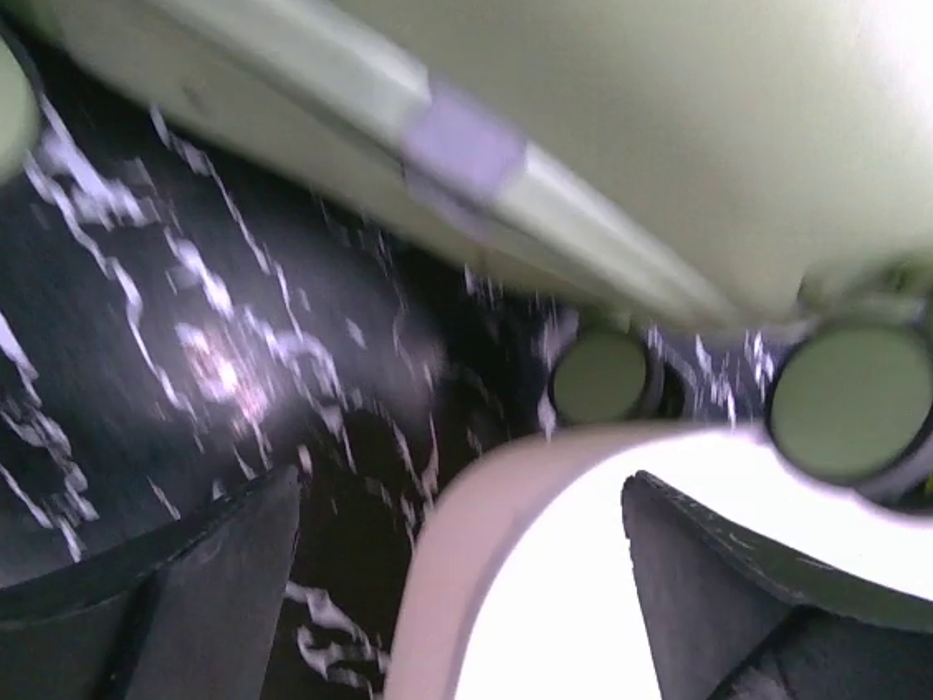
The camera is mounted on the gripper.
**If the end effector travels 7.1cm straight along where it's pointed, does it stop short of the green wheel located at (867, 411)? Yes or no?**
no

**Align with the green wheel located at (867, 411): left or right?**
right

